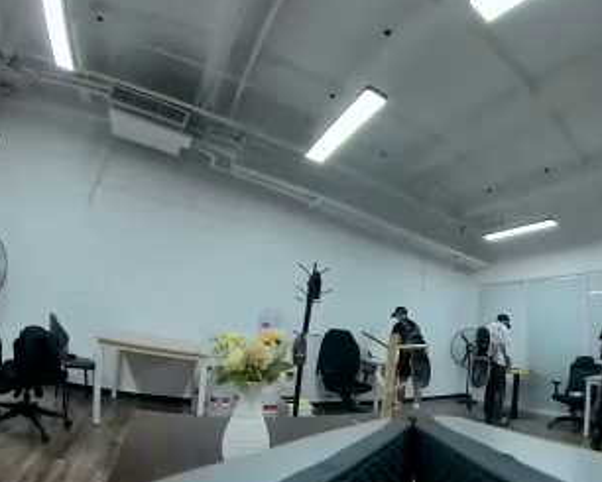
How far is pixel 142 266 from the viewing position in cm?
333.1

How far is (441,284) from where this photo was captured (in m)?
4.788

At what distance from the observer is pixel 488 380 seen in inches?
115.71

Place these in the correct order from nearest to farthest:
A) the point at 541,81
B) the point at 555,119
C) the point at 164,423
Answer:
the point at 164,423 → the point at 541,81 → the point at 555,119

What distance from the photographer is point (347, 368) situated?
3.576m

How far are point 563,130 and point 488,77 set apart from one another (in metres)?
1.286

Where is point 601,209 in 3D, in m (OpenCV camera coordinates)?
(4.646, -0.657, 3.136)

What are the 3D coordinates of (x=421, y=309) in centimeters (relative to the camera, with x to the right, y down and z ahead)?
(194.6, 114.1, 450.3)

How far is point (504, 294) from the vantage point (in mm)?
4332

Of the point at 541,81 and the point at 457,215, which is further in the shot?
the point at 457,215

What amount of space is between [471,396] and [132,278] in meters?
5.243

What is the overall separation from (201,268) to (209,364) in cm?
107.4

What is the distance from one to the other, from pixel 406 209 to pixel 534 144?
2.216 metres

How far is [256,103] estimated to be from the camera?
358.2 centimetres

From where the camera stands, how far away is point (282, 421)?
2.996 ft

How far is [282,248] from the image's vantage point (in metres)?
3.950

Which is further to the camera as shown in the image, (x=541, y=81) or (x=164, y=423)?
(x=541, y=81)

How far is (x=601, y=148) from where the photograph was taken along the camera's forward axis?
2470 millimetres

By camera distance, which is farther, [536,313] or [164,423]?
[536,313]

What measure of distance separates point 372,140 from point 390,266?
6.350ft

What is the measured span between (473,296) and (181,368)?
16.516 feet

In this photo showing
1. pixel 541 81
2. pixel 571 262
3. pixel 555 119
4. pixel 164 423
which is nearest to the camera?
pixel 164 423

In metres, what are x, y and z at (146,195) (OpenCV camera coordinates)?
(-1.796, -0.526, 3.517)
